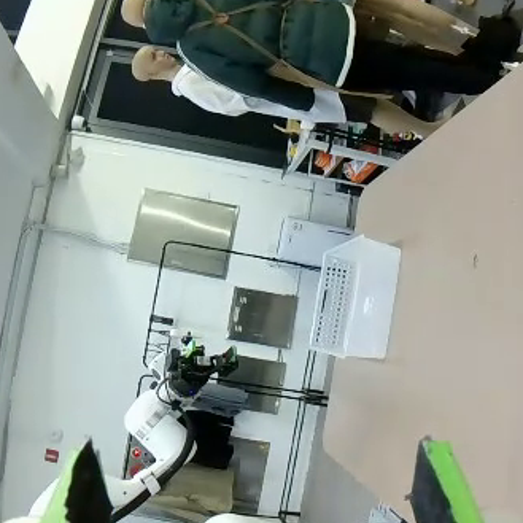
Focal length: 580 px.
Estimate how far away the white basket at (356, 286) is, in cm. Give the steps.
Real size ≈ 19.9 cm
Edges: (346, 356), (365, 236)
Apparent size = √((365 − 346)² + (356 − 236)²) = 121 px
Distance = focal length × real size ÷ apparent size = 580 × 19.9 ÷ 121 = 95.4 cm
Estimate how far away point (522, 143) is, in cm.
61.3
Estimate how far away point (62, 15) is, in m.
3.800
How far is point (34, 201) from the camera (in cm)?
392.1
